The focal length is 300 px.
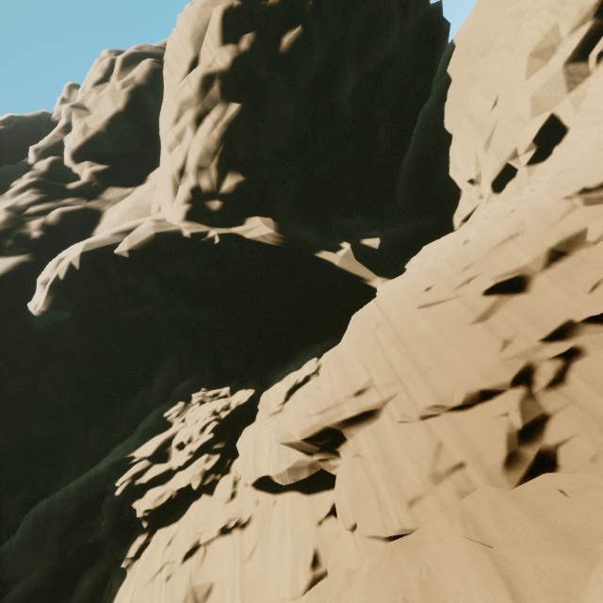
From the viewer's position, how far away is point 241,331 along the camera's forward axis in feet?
66.8

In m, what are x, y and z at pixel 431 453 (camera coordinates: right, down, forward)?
(3.36, 3.92, 7.77)

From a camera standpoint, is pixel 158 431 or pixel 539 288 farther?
pixel 158 431

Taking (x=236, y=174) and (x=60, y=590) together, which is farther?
(x=236, y=174)

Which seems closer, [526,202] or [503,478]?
[503,478]

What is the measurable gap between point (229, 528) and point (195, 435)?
5088 millimetres

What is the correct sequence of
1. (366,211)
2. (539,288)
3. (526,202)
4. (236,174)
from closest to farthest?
(539,288) → (526,202) → (236,174) → (366,211)

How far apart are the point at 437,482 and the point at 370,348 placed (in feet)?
15.7

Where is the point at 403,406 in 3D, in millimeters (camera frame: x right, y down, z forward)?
(3075, 3160, 9070)

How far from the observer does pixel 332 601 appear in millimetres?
4844

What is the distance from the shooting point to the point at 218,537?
37.9 ft

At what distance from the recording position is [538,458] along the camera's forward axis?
6.98 m

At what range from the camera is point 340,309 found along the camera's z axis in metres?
17.6

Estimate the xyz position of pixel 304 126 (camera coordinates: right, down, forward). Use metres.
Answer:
(0.26, -13.68, 23.59)

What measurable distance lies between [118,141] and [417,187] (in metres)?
34.9

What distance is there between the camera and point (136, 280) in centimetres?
2003

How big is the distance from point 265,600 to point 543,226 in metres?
14.0

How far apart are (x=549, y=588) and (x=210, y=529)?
481 inches

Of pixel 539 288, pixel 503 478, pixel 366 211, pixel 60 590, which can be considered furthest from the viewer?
pixel 366 211

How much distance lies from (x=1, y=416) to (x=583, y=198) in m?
32.7

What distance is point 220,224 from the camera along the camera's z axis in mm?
21438

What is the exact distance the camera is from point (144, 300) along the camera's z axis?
824 inches

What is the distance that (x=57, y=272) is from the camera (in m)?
20.2
